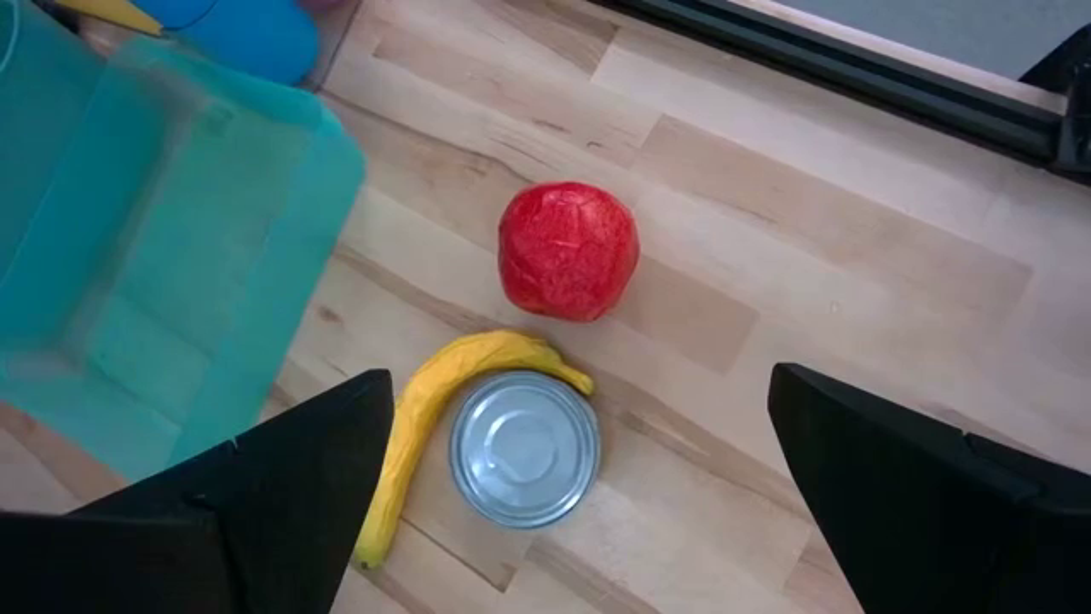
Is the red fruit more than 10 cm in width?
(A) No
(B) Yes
A
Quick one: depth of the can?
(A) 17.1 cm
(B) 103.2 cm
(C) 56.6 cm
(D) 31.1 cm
D
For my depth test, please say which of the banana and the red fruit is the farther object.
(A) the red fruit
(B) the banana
B
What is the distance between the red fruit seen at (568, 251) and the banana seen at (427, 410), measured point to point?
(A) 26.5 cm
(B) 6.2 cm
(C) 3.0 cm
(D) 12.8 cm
D
